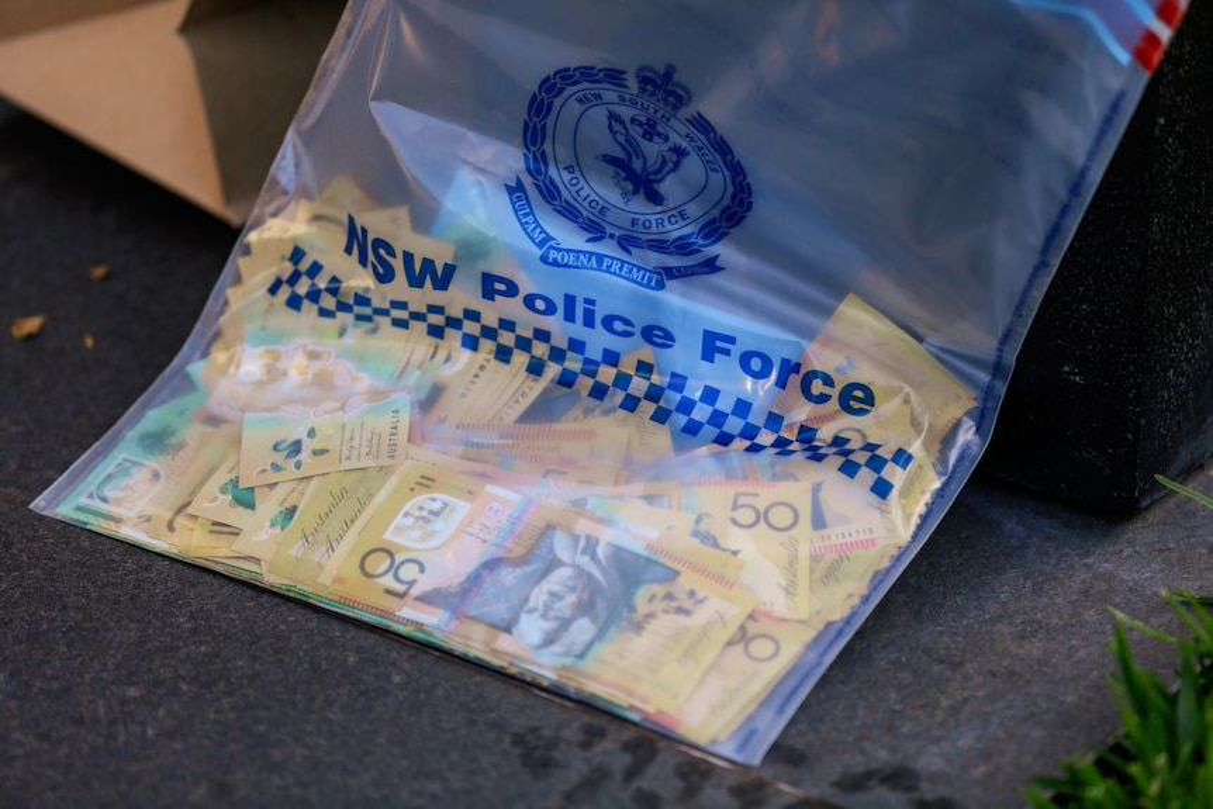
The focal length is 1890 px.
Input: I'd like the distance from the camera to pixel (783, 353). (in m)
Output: Close to 0.769 meters.
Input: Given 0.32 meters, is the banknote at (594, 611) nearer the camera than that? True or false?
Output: False.
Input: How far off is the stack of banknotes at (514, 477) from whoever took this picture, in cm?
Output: Estimated at 78.8 centimeters.
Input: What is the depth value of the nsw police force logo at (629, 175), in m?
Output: About 0.764 meters from the camera.
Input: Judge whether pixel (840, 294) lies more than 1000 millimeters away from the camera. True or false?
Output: False.
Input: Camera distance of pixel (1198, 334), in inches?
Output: Close to 30.0 inches.
